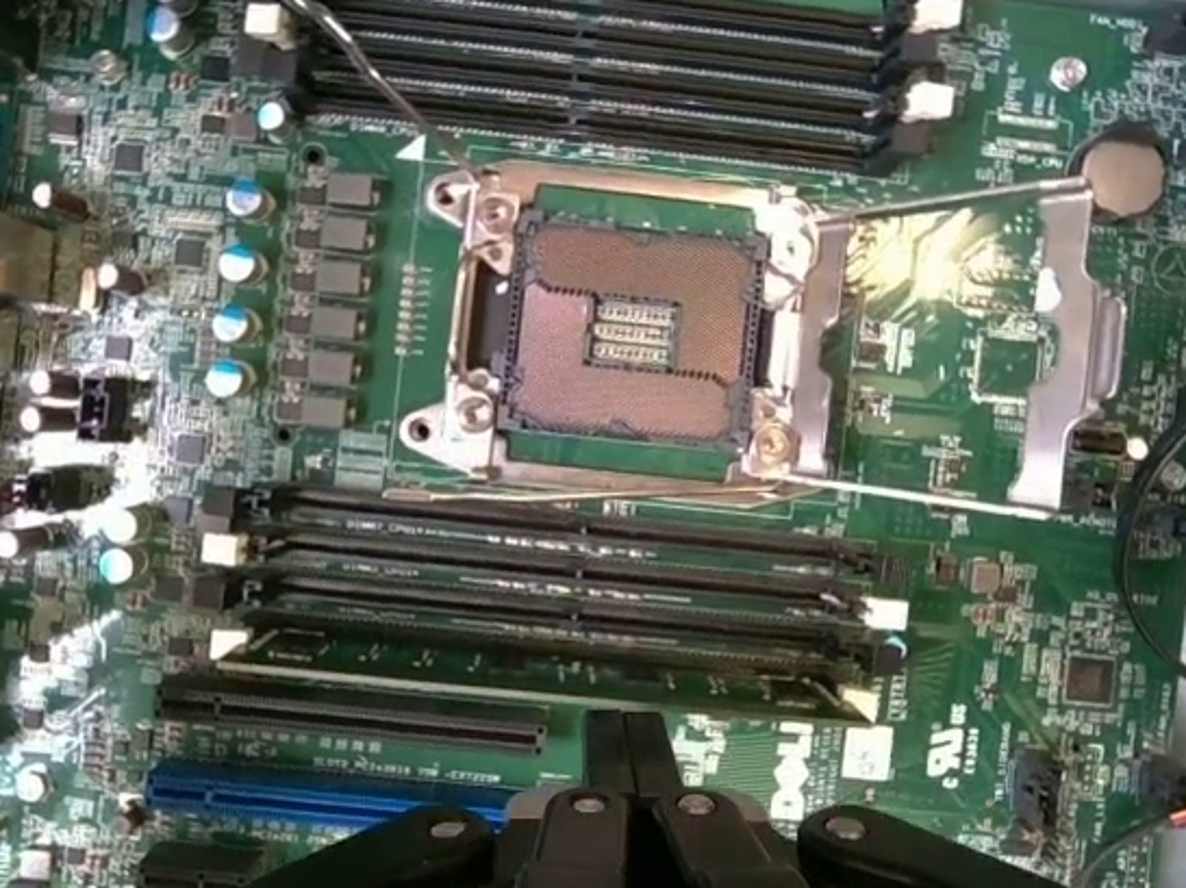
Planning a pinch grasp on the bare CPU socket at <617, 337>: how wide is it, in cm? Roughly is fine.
6 centimetres.
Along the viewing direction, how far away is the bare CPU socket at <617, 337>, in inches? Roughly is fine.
8 inches.
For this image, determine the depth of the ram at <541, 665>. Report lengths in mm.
191 millimetres.
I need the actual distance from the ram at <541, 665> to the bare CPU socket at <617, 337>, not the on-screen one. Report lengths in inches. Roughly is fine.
3 inches.
